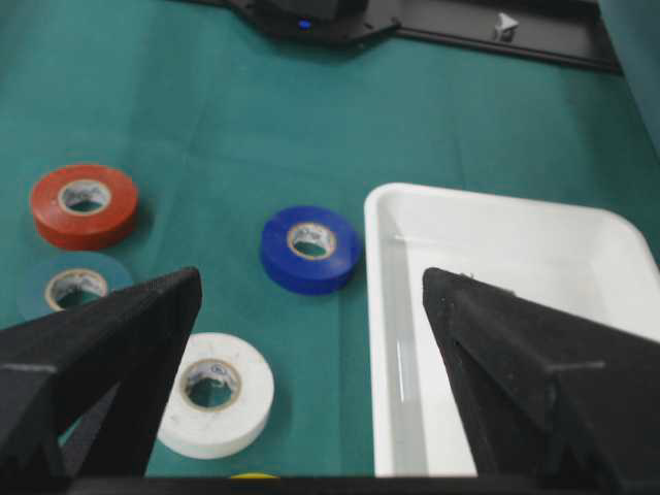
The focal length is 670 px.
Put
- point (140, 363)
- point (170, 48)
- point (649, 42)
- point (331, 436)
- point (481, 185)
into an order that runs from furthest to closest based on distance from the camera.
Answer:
1. point (649, 42)
2. point (170, 48)
3. point (481, 185)
4. point (331, 436)
5. point (140, 363)

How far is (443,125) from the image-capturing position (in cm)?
63.3

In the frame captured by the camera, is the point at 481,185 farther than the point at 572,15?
No

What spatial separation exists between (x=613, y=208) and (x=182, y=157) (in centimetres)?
37.7

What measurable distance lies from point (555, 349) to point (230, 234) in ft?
1.343

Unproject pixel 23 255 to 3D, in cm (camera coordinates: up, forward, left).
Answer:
(0.1, 44.2, 20.1)

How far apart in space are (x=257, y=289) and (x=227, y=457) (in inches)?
4.87

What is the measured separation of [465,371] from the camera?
0.425 feet

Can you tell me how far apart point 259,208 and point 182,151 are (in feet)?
0.283

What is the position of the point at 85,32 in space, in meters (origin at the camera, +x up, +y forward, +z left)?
(0.210, 0.627, 0.227)

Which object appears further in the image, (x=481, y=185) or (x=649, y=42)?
(x=649, y=42)

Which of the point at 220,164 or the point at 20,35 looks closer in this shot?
the point at 220,164

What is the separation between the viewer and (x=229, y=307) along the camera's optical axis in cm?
44.4

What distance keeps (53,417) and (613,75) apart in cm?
79.8

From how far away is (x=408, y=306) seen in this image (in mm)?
473

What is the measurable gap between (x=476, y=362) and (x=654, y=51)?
682 millimetres

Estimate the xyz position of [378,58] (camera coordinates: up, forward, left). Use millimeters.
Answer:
(205, 693, -54)

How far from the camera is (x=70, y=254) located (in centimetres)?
43.4

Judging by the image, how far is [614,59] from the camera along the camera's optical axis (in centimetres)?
78.4

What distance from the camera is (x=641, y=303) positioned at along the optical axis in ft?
1.591

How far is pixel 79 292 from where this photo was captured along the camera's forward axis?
16.92 inches

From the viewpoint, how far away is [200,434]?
365 millimetres

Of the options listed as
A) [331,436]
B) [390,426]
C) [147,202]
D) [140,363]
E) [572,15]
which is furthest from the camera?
[572,15]
